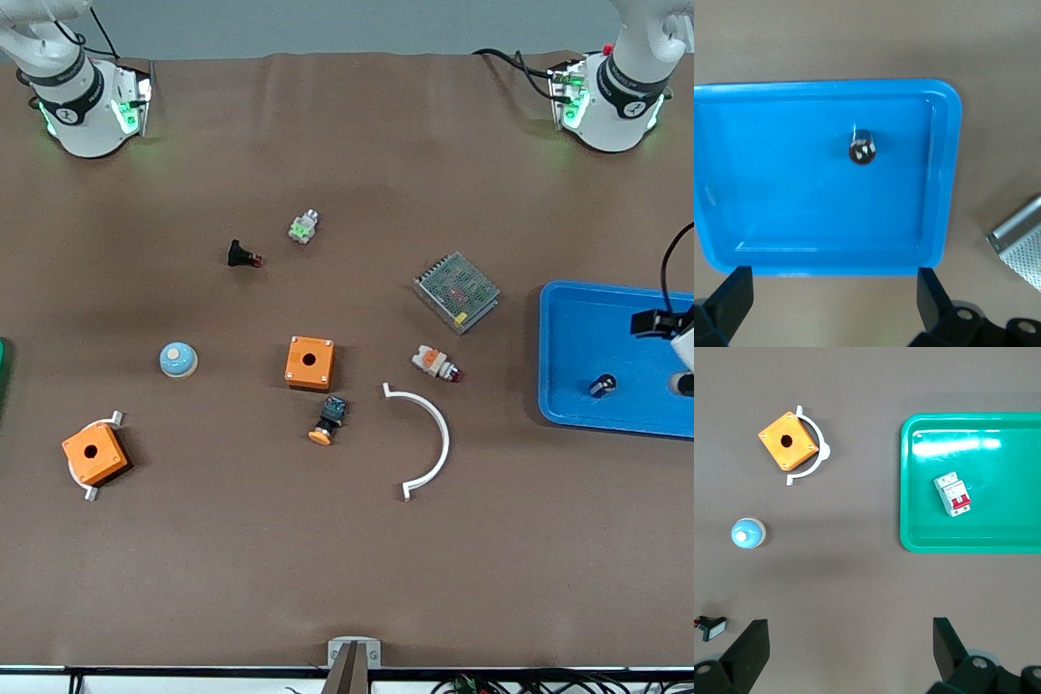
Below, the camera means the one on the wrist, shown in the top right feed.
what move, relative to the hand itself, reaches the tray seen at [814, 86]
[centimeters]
left 3.1, up 14.6 and forward 14.7
